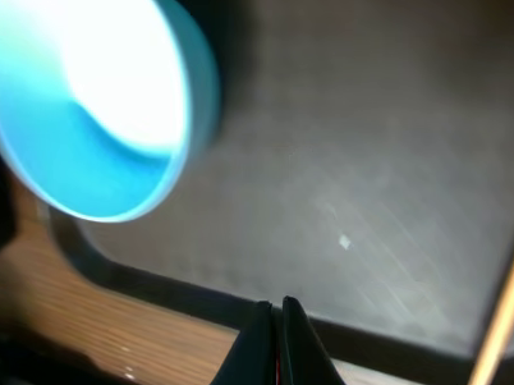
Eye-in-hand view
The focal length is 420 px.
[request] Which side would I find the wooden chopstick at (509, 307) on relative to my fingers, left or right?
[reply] Right.
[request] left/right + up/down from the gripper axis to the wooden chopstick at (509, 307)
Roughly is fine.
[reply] Right by 4 inches, down by 2 inches.
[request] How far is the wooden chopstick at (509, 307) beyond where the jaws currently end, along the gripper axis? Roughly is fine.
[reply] 3 inches.
